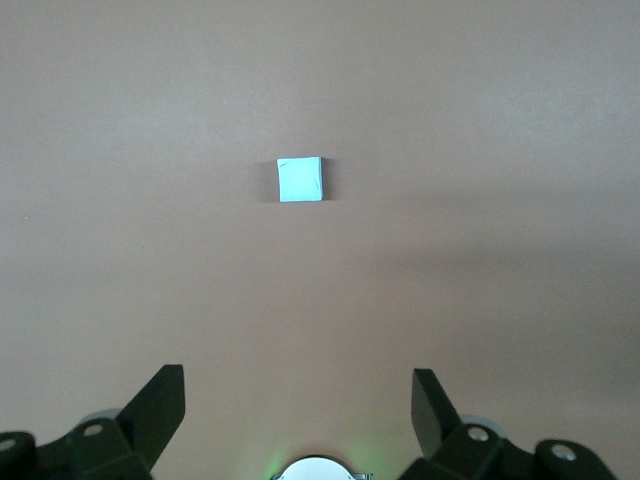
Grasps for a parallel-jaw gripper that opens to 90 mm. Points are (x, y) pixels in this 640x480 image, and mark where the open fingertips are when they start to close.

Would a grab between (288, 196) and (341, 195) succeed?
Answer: No

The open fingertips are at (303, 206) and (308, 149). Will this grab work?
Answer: Yes

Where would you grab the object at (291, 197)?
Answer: [[275, 178], [328, 178]]

